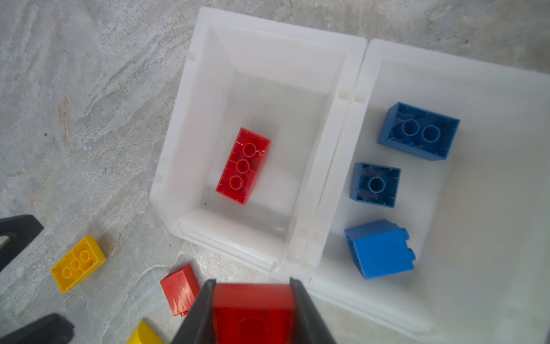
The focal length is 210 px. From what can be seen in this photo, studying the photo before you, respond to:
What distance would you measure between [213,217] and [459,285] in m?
0.206

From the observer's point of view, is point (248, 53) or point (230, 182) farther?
point (230, 182)

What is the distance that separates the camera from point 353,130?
13.9 centimetres

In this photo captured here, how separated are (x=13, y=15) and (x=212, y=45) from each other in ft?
1.163

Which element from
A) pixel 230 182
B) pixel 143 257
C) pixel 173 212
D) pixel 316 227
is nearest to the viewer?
pixel 316 227

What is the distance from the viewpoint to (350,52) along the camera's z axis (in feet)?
0.460

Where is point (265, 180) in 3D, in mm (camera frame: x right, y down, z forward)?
(-12, 9, 224)

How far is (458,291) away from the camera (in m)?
0.169

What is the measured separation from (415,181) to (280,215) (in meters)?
0.129

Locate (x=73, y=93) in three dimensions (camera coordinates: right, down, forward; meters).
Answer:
(-0.262, -0.096, 0.249)

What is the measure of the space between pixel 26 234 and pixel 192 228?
0.112m

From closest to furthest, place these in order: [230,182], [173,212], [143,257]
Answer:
[173,212], [230,182], [143,257]

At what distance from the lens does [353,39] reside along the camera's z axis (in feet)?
0.459

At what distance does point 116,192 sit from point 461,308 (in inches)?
13.40

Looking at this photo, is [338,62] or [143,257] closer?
[338,62]

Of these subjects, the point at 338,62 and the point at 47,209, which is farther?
the point at 47,209

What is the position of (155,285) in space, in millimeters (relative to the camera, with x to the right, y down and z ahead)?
(-141, 125, 238)

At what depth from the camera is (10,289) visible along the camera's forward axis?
0.258 meters

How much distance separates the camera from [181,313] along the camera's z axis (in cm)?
22.1

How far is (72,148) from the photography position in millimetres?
249

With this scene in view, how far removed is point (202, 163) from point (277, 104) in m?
0.096

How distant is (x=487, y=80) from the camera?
135 mm

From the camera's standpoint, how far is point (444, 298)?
0.180m
